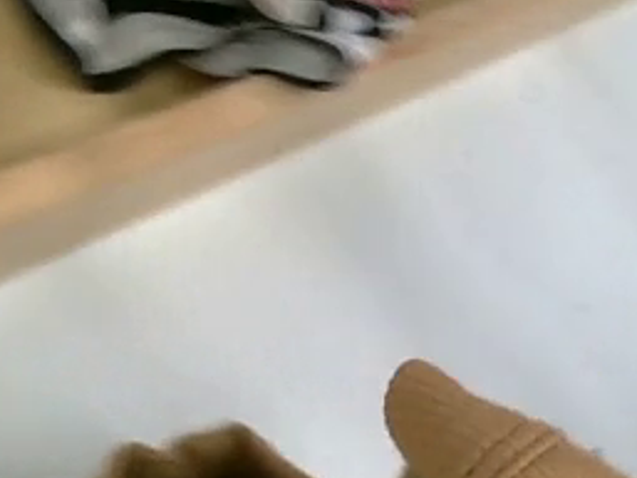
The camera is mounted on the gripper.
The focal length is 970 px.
### Estimate the true distance between the surface at (x=320, y=474) and the surface at (x=400, y=335). Tell me briefly.
approx 3.0 inches

### Work out how far the surface at (x=38, y=357) is from the camera's viewpoint. Tell me briefly.
Around 13.9 inches.

### From the camera, how far is the surface at (x=400, y=335)? Tell me briefly.
Roughly 16.5 inches from the viewpoint.

### Need the closer of the surface at (x=291, y=194) and the surface at (x=553, y=97) to the camera. Tell me briefly.
Looks like the surface at (x=291, y=194).

